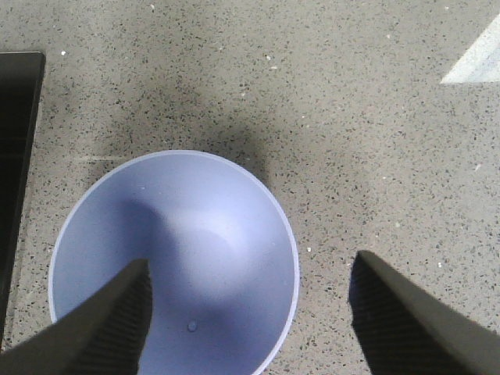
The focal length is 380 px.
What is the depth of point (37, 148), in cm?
32.9
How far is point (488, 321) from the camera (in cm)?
27.6
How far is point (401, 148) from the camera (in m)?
0.312
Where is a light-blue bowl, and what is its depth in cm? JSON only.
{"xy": [188, 211], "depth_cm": 29.5}
